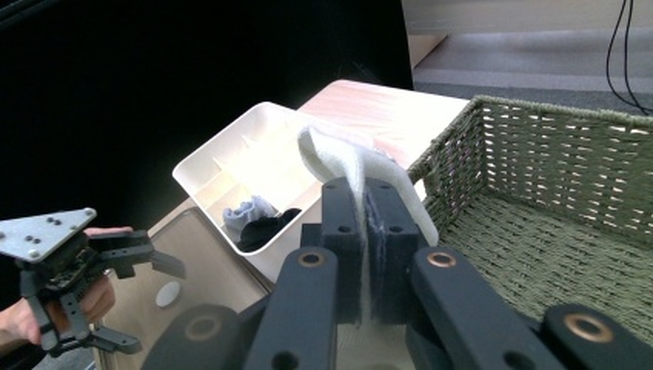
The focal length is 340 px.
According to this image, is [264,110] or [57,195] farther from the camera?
[57,195]

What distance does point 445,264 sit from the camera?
7.2 cm

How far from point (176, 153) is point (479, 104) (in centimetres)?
125.6

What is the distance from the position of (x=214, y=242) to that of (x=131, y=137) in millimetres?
927

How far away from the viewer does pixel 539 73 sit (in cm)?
147.4

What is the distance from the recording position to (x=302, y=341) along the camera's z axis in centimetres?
5.1

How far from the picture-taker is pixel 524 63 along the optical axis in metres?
1.559

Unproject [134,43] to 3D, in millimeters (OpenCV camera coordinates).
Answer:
(-643, -470, 1118)

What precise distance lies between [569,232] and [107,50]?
129.4 centimetres

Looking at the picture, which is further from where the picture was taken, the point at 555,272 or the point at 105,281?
the point at 105,281

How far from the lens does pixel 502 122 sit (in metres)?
0.299

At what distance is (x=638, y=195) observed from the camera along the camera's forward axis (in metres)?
0.253

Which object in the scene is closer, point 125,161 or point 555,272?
point 555,272

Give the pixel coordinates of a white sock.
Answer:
[350,164]

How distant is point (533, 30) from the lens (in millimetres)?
1304

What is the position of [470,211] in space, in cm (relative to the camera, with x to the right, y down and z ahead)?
(15.3, 3.0, 35.2)

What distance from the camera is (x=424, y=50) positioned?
1933 mm

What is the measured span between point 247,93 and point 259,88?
0.066 m
